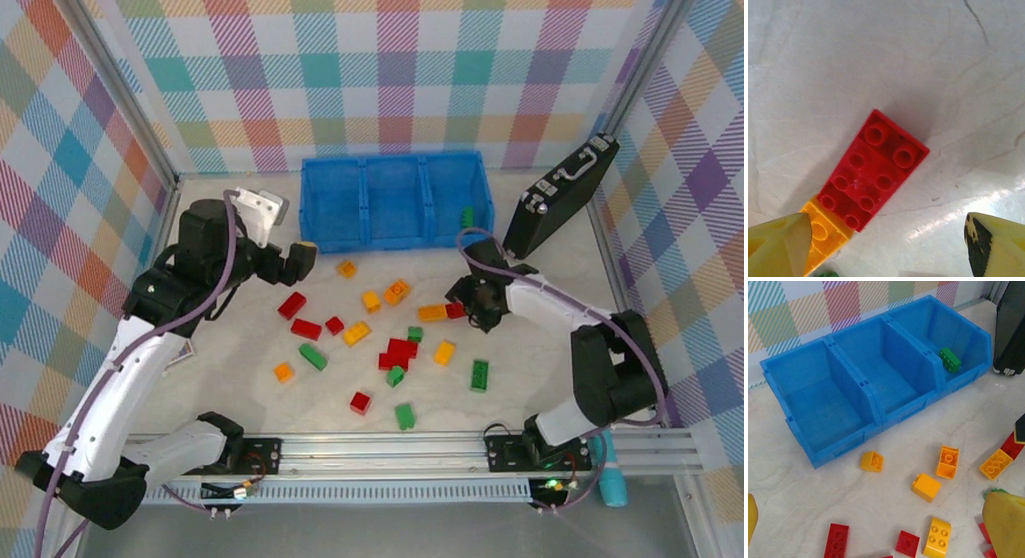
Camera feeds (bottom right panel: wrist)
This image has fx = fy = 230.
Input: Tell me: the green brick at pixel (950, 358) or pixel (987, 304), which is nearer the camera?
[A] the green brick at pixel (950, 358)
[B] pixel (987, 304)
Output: A
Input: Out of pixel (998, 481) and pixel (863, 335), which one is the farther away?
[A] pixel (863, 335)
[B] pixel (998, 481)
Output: A
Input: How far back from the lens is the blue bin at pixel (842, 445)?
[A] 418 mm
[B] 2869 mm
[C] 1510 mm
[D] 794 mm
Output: A
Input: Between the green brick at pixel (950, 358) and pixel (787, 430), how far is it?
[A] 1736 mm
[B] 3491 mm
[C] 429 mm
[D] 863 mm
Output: C
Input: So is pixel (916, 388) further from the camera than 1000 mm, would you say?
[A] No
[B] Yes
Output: A
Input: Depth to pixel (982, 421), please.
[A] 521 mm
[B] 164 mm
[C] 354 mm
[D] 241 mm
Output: A
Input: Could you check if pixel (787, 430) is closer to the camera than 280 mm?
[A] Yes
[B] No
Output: B
